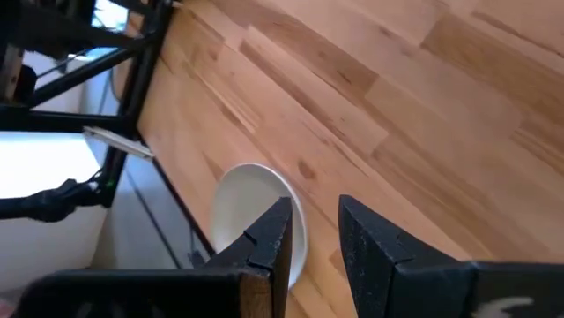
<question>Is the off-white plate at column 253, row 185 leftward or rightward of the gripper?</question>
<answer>left</answer>
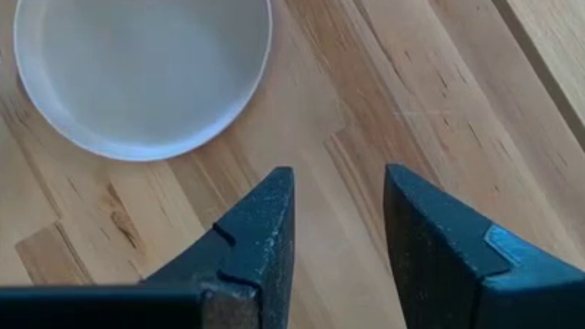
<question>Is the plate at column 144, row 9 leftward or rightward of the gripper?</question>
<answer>left</answer>
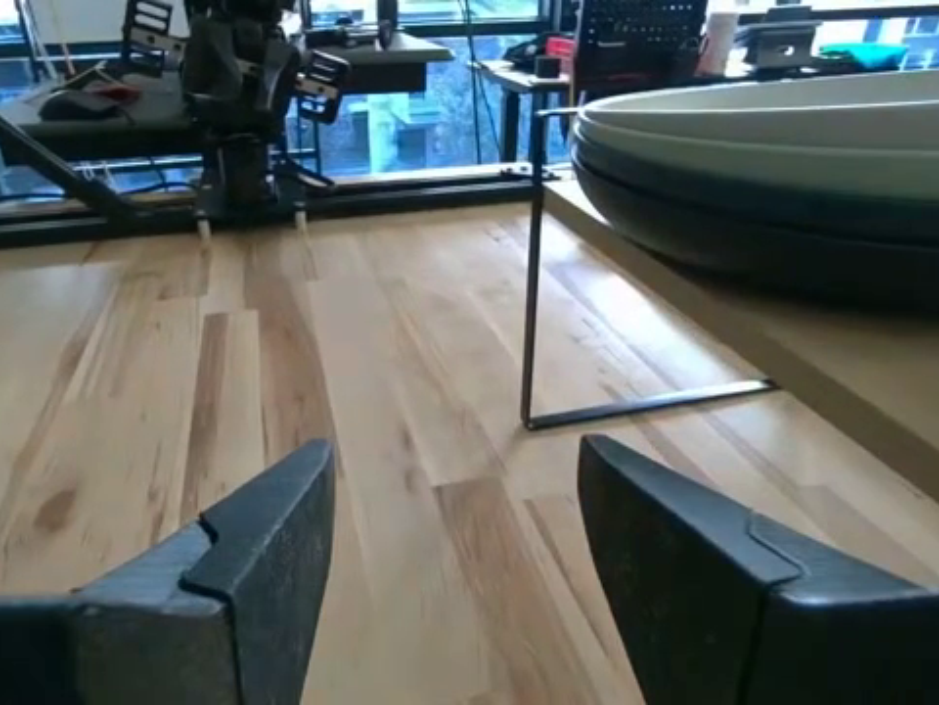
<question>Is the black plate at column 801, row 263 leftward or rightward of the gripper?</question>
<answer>right</answer>
